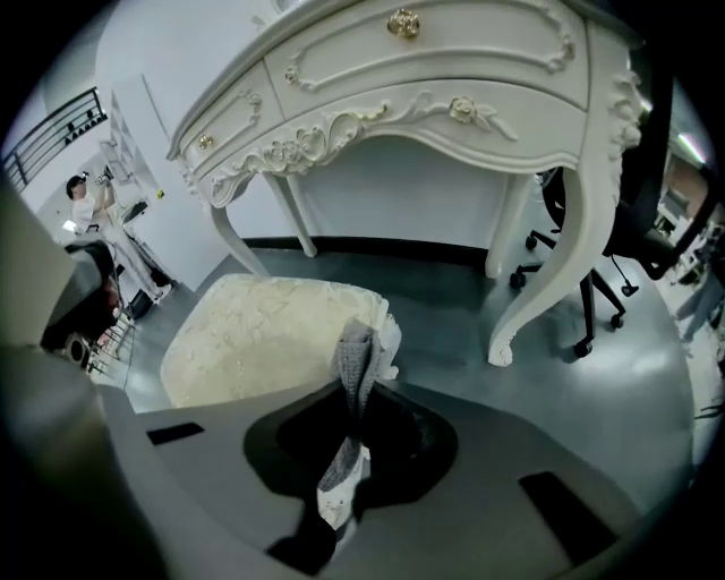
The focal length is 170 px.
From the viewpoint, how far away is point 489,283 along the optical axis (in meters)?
0.625

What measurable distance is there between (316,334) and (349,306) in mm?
44

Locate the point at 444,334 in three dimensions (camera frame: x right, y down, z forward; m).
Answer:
(0.299, 0.145, 0.556)

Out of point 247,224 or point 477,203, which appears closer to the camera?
point 477,203

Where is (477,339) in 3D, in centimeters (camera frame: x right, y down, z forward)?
(40.7, 15.8, 51.2)

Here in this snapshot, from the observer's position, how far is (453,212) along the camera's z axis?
1.872 ft

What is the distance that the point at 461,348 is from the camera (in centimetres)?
51.1

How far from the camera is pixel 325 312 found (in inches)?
6.88

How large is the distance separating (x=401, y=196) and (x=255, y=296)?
0.629 m

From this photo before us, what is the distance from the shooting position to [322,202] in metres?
0.762

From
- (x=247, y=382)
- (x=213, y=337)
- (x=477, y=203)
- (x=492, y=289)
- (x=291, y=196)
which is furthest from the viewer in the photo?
(x=291, y=196)

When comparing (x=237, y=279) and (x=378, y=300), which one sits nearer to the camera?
(x=378, y=300)

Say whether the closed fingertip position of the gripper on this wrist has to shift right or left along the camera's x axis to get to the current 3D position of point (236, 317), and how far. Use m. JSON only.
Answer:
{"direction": "left", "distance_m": 0.156}

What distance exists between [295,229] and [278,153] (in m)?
0.641

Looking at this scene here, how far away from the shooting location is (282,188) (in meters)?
0.670

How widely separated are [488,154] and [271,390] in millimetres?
325

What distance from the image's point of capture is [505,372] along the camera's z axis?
0.418 m

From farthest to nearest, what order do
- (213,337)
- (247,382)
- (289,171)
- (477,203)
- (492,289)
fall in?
(492,289), (477,203), (289,171), (213,337), (247,382)

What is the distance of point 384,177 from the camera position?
0.574 meters

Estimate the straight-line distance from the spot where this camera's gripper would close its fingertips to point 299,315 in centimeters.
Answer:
9.7

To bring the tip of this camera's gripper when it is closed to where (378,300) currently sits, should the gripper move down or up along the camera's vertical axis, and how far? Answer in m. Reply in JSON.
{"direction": "up", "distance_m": 0.044}

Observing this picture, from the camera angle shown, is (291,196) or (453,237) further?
(291,196)

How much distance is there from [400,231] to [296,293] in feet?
2.150

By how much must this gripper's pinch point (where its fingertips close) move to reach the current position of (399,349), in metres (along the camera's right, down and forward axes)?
(0.146, 0.141, 0.461)

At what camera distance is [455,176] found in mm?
470

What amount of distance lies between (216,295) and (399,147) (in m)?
0.665

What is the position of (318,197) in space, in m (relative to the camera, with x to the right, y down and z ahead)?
(-0.192, -0.457, 0.748)
